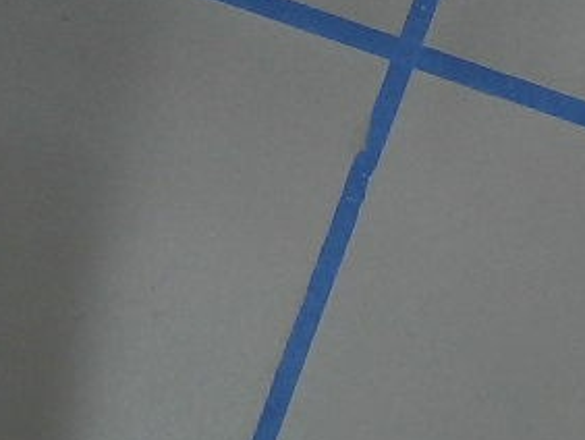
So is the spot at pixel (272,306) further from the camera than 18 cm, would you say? yes
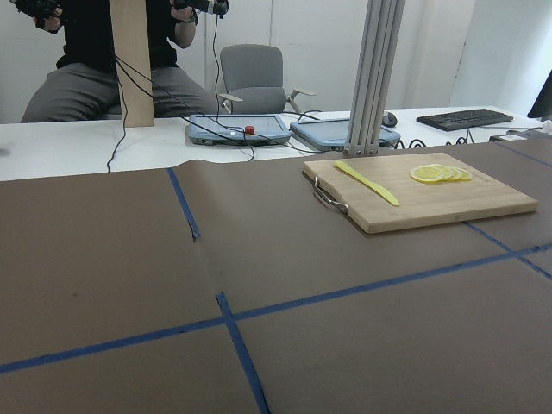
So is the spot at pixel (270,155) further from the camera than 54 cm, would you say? yes
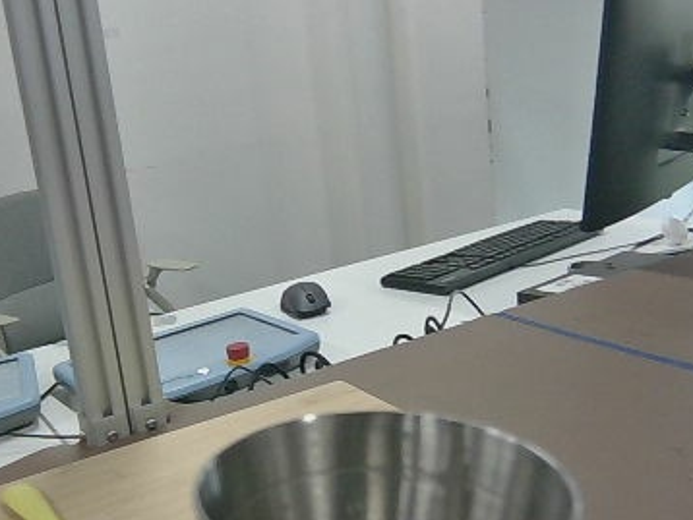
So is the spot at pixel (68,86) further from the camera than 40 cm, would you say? yes
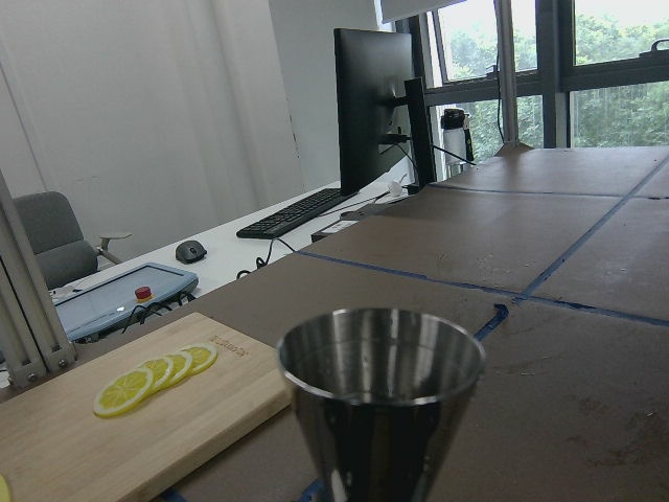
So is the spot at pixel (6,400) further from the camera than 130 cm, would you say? no
